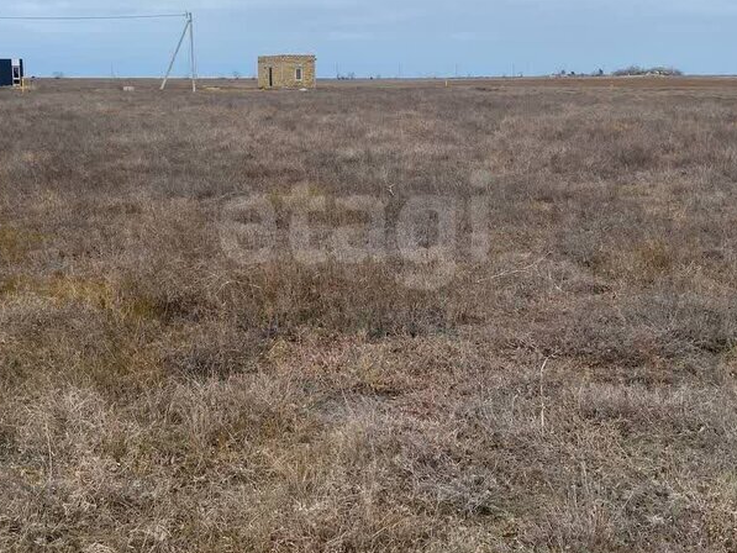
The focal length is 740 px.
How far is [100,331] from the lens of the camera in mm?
4757

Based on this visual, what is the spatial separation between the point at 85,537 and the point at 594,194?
327 inches

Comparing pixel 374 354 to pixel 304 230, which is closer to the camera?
pixel 374 354

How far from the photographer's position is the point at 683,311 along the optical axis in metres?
5.25

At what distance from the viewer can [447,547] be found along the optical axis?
2691 mm

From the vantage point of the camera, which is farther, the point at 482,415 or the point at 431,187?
the point at 431,187

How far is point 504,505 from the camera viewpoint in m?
2.99

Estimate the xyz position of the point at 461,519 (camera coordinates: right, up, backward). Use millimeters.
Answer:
(360, -946, -2884)

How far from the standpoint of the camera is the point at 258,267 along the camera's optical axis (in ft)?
19.0

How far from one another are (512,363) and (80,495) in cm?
258

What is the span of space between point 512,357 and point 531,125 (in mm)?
14576

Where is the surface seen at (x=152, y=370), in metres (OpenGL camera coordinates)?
(-1.24, -0.54, -4.21)

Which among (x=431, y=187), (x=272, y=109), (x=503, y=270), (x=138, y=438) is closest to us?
(x=138, y=438)

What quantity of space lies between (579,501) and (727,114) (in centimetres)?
2185

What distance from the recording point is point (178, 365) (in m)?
4.31

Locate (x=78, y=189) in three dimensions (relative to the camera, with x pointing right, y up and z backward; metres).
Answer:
(-3.77, 1.13, -9.54)

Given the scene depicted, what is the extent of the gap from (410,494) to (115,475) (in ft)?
4.08

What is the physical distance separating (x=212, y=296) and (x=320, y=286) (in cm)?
79

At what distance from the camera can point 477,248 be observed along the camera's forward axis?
715 cm

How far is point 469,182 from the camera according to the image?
10.3 meters

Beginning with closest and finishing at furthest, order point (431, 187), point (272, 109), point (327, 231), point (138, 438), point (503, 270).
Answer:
point (138, 438) → point (503, 270) → point (327, 231) → point (431, 187) → point (272, 109)

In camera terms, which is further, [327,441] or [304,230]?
[304,230]

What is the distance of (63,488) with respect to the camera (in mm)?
2960
